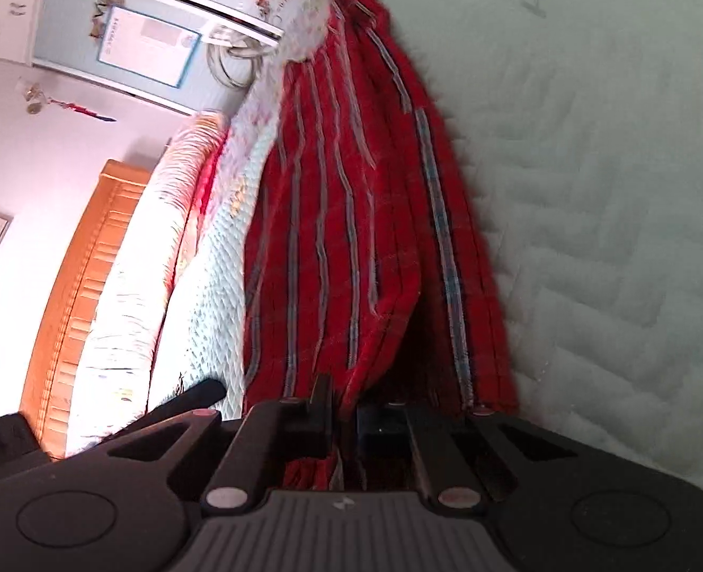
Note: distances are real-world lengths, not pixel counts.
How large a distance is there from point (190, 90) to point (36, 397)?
6.439ft

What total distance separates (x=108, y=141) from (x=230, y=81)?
0.817 meters

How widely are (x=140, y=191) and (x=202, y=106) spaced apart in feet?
3.110

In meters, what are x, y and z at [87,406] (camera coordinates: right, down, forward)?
(-0.687, 0.309, 0.816)

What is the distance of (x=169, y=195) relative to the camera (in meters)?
1.185

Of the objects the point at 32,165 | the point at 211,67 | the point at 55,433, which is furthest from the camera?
the point at 211,67

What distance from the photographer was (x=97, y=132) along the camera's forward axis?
179.6cm

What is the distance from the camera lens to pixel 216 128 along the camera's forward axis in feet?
4.594

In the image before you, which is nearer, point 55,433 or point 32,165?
point 55,433

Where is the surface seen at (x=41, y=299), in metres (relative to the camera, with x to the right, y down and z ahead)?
(-1.343, 0.047, 1.313)

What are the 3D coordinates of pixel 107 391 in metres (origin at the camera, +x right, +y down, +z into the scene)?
(-0.625, 0.266, 0.839)

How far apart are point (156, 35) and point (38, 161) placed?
3.193 ft

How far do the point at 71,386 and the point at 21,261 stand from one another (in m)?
0.699

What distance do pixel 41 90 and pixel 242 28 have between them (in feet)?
4.415

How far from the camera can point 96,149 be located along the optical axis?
1755mm

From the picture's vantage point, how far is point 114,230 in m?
1.469

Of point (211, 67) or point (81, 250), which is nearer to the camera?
point (81, 250)

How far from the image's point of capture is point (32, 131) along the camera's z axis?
1525 millimetres

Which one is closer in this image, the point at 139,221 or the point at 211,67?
the point at 139,221

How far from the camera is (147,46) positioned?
1778 mm

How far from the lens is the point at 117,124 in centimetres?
190.0

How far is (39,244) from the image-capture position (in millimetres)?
1391

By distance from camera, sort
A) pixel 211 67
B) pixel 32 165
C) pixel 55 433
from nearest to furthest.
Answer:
pixel 55 433
pixel 32 165
pixel 211 67
